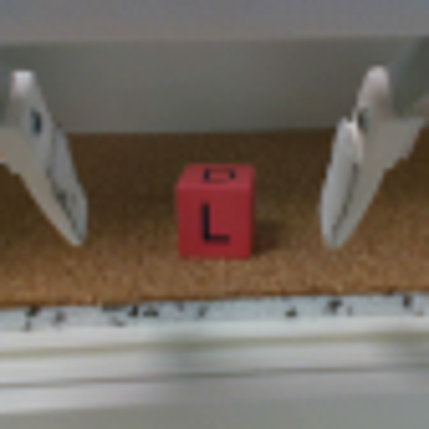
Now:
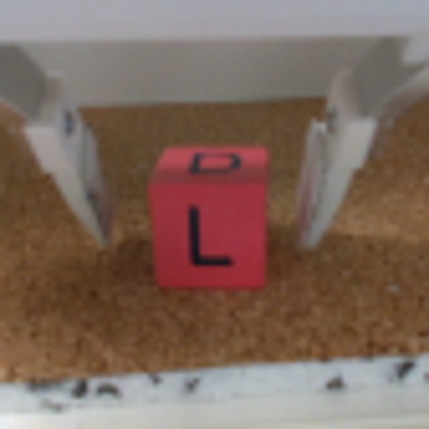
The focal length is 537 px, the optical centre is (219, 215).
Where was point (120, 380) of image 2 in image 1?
[158, 306]
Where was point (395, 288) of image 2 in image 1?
[336, 259]
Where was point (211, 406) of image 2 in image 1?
[214, 324]
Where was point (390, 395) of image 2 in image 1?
[325, 320]
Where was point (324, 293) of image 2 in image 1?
[289, 261]
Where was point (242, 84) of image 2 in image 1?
[245, 115]
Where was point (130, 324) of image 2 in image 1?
[163, 276]
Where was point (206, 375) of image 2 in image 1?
[212, 304]
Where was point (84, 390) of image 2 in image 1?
[136, 312]
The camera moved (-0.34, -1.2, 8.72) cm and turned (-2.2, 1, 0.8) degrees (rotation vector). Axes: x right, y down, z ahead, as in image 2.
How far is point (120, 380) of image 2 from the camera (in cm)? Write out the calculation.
In image 1: (158, 306)
Lens distortion: small
Without the rotation = (158, 306) rotated by (2.2, -1, -0.8) degrees = (150, 286)
Disparity in y = 286 - 380 = -94 px
Pixels from centre = 286 - 215 = 71 px
Depth = (focal length * move down - pixels from centre * move ahead) / disparity = (537 * (-1.2) - 71 * 8.72) / (-94) = (-644.4 - 619.12) / (-94) = -1263.52 / (-94) = 13.4 cm
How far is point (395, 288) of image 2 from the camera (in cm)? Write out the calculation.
In image 1: (336, 259)
Lens distortion: small
Without the rotation = (336, 259) rotated by (2.2, -1, -0.8) degrees = (326, 237)
Disparity in x = 326 - 395 = -69 px
Pixels from centre = 326 - 219 = 107 px
Depth = (focal length * move right - pixels from centre * move ahead) / disparity = (537 * (-0.34) - 107 * 8.72) / (-69) = (-182.58 - 933.04) / (-69) = -1115.62 / (-69) = 16.2 cm
